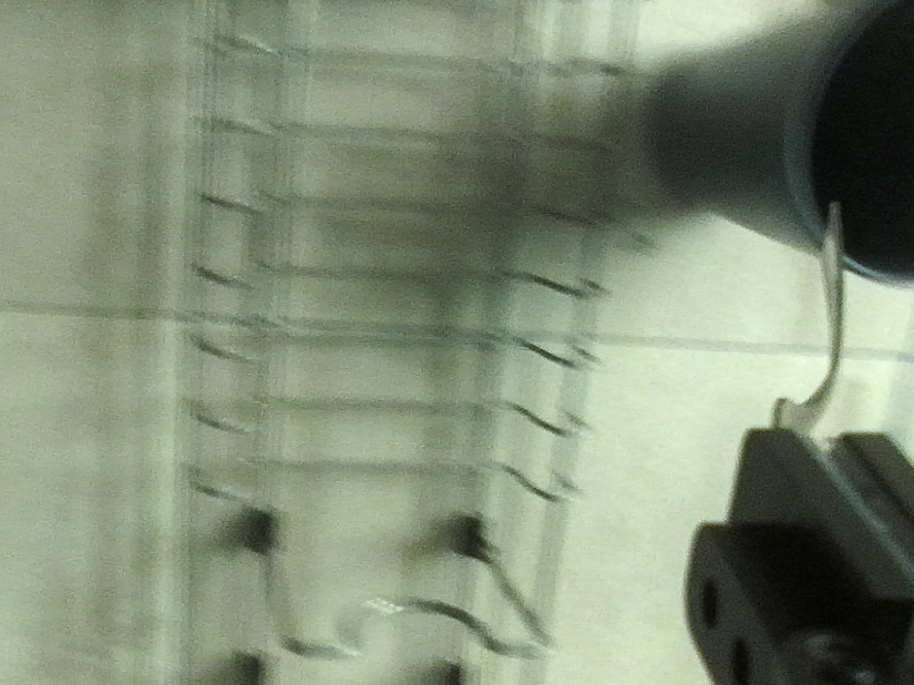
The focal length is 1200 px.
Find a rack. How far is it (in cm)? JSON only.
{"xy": [416, 51], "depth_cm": 45.8}
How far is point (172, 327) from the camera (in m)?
0.479
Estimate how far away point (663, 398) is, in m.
0.513
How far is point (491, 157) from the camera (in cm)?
47.4
